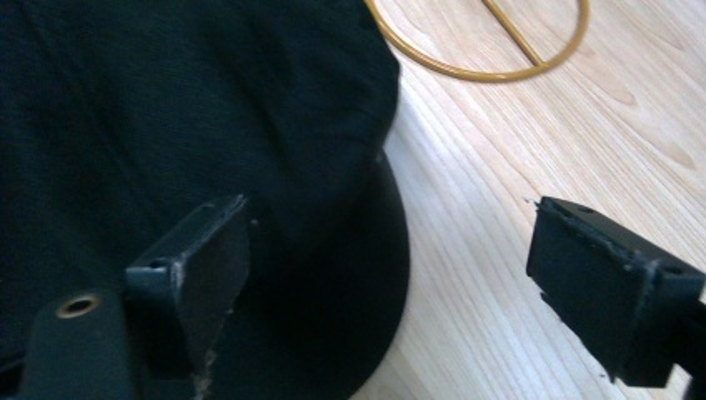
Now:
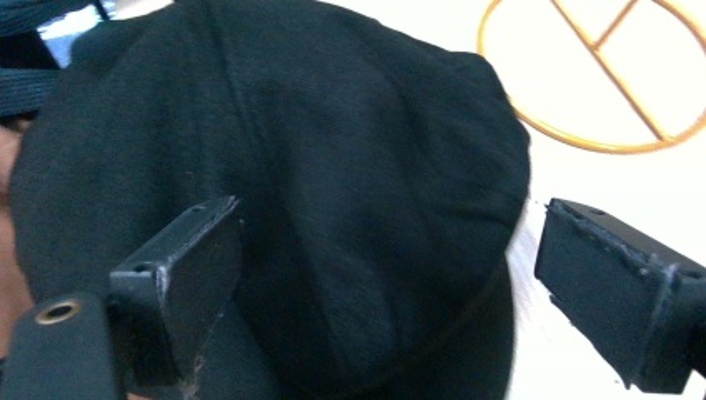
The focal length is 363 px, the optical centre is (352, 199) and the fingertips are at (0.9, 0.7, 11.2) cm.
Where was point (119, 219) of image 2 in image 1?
out of view
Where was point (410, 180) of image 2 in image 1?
[265, 111]
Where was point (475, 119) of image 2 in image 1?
[339, 47]
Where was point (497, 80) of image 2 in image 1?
[364, 10]
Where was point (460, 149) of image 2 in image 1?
[324, 78]
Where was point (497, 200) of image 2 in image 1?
[358, 122]
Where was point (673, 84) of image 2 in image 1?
[545, 13]
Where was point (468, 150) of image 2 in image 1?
[332, 78]
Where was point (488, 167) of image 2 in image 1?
[351, 91]
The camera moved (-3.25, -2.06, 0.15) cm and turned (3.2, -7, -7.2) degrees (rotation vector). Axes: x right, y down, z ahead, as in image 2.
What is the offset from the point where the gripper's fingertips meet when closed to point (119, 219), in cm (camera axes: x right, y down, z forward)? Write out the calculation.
In image 1: out of view, so can't triangulate
Depth ≈ 12.2 cm
Right of the camera = (x - centre x) · depth / focal length = (119 - 352) · 12.2 / 363 = -7.8 cm
Down from the camera = (y - centre y) · depth / focal length = (219 - 199) · 12.2 / 363 = 0.7 cm
From the fingertips = (right, down, depth) - fingertips = (-7.8, 0.7, 12.2) - (0.9, 0.7, 11.2) = (-8.7, 0.0, 1.0) cm
Between the fingers? no
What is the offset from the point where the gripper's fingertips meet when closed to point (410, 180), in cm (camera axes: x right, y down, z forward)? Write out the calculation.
In image 1: (265, 111)
Lens distortion: small
Corrected for the turn = (265, 111) rotated by (-3.2, 7, 7.2) degrees = (321, 127)
Shift in x = 321 - 410 = -89 px
Pixels from centre = 321 - 352 = -31 px
Depth = (focal length · move right - pixels from centre · move ahead) / shift = (363 · (-3.25) - (-31) · 0.15) / (-89) = (-1179.75 - (-4.65)) / (-89) = -1175.1 / (-89) = 13.2 cm
Right of the camera = (x - centre x) · depth / focal length = (410 - 352) · 13.2 / 363 = 2.1 cm
Down from the camera = (y - centre y) · depth / focal length = (180 - 199) · 13.2 / 363 = -0.7 cm
From the fingertips = (right, down, depth) - fingertips = (2.1, -0.7, 13.2) - (0.9, 0.7, 11.2) = (1.2, -1.4, 2.0) cm
Between the fingers? no
